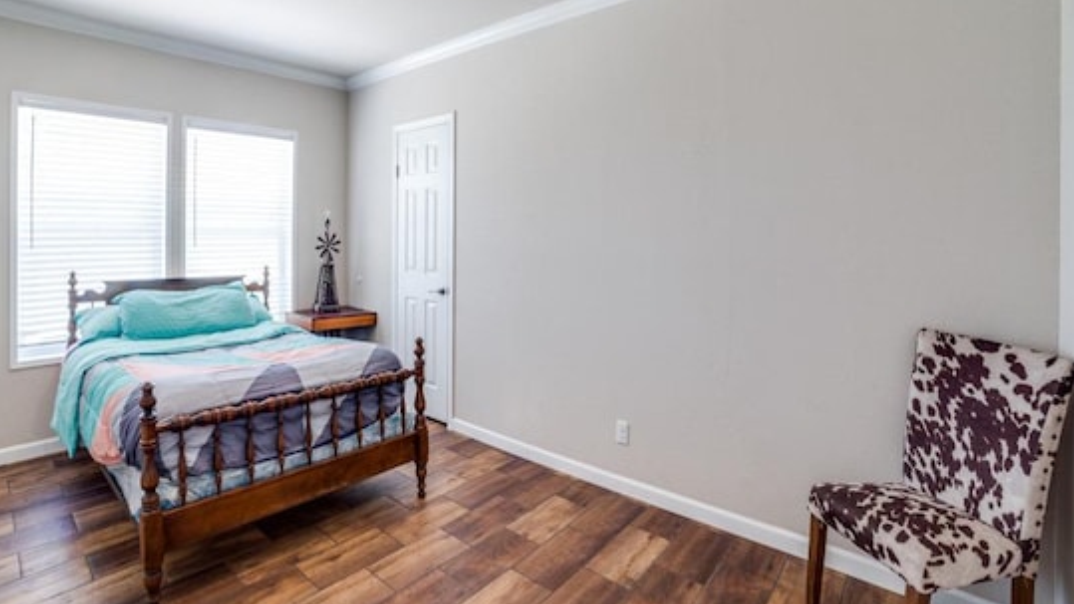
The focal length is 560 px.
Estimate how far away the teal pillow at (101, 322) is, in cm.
335.4
